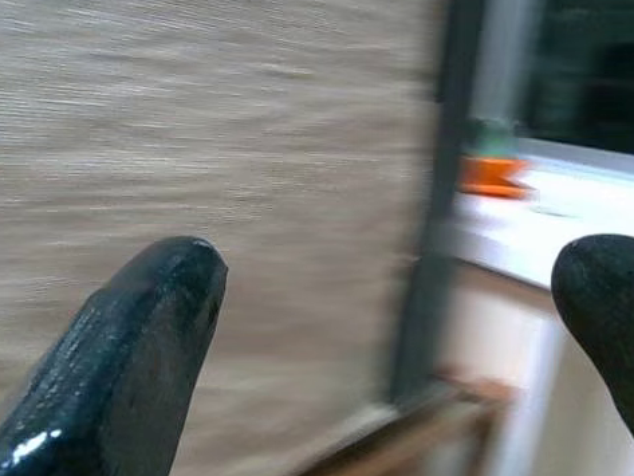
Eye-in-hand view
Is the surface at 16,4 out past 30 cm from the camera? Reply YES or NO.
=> NO
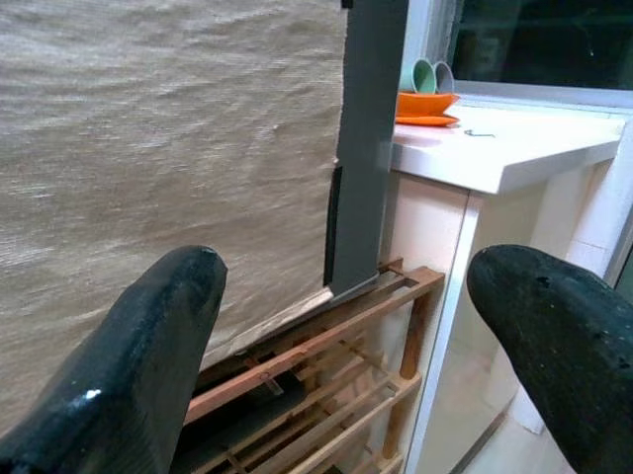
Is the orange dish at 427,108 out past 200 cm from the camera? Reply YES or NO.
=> NO
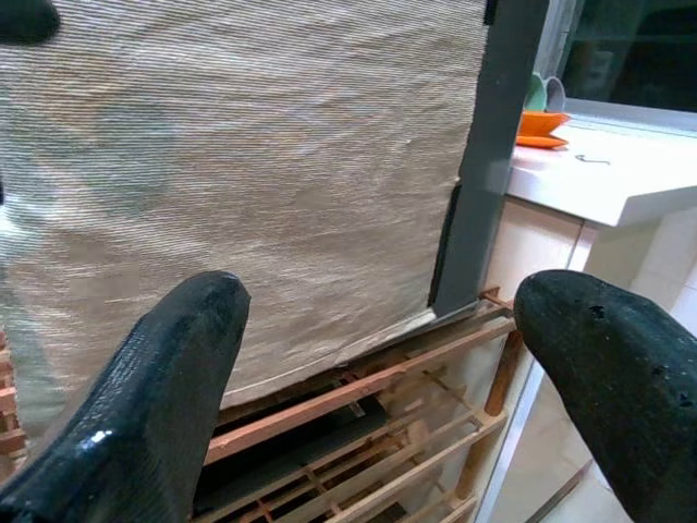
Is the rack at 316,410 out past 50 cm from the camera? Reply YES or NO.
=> NO
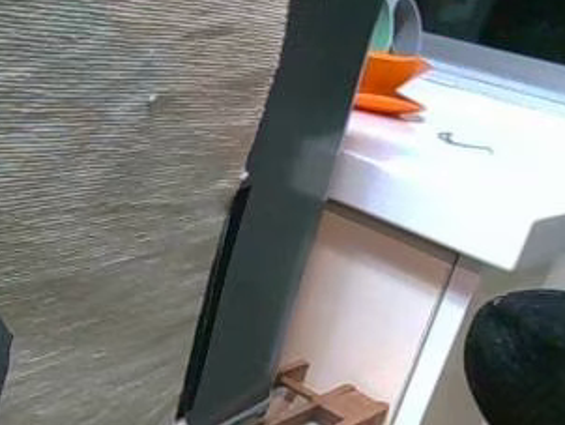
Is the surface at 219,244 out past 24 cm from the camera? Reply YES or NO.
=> YES
